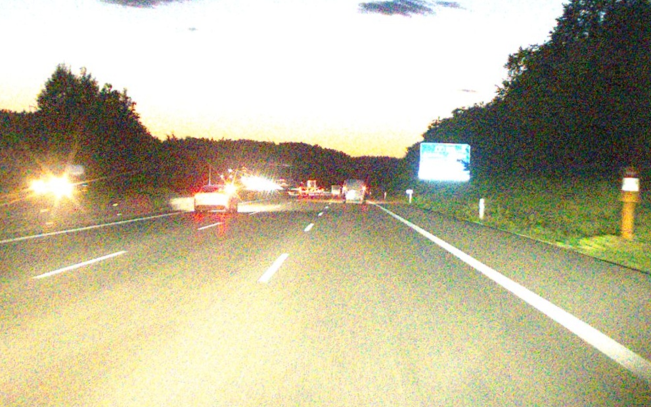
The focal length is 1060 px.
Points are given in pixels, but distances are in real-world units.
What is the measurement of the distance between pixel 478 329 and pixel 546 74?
48.2 meters

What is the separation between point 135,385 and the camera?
7.98m

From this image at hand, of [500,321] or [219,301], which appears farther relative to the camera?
[219,301]

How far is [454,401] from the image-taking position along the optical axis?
7.41 metres

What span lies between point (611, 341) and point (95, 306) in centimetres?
620

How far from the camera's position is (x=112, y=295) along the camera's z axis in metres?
14.2

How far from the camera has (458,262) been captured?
20829 mm

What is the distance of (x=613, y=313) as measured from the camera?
41.4 feet

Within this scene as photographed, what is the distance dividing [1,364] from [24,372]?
1.62 ft

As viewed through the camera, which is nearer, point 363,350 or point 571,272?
point 363,350

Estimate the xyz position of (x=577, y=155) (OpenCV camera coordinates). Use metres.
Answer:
(11.79, -2.11, 49.00)

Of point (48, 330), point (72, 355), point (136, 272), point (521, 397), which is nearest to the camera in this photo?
point (521, 397)

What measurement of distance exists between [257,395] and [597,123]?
46001mm

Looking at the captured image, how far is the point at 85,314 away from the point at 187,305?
4.66ft

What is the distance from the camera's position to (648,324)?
38.4 feet

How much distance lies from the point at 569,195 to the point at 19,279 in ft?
109

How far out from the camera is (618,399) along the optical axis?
7.53 meters

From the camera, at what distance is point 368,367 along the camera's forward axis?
875 centimetres

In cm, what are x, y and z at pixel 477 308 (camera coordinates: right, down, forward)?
(188, 124, 1307)

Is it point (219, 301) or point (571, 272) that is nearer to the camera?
point (219, 301)

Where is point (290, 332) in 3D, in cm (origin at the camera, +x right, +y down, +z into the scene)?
(-35, 125, 1086)

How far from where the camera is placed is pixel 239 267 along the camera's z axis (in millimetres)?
19041

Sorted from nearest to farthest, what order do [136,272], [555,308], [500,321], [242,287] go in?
[500,321] → [555,308] → [242,287] → [136,272]
